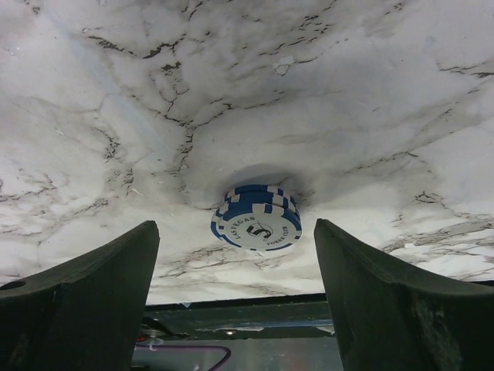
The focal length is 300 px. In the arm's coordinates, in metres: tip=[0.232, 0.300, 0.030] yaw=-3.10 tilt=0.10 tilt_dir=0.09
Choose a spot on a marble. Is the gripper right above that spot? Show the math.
Marble: at (143, 107)
Spot straight below the gripper: (236, 227)
Offset right in the picture ≈ -0.036 m
Offset up in the picture ≈ 0.058 m
Picture right, in the arm's axes = (cos(yaw), sin(yaw)) = (cos(-3.10), sin(-3.10)) = (-0.999, -0.042)
Picture up, in the arm's axes = (-sin(yaw), cos(yaw)) = (0.042, -0.999)
Move = offset right × picture right + offset up × picture up = -0.036 × (-0.999, -0.042) + 0.058 × (0.042, -0.999) = (0.038, -0.056) m
Target = tip + move = (0.232, 0.300) + (0.038, -0.056) = (0.270, 0.244) m
Distance to move = √(0.038² + (-0.056)²) = 0.068 m
Lined up (within 0.02 m)? 0.068 ≥ 0.02, so no
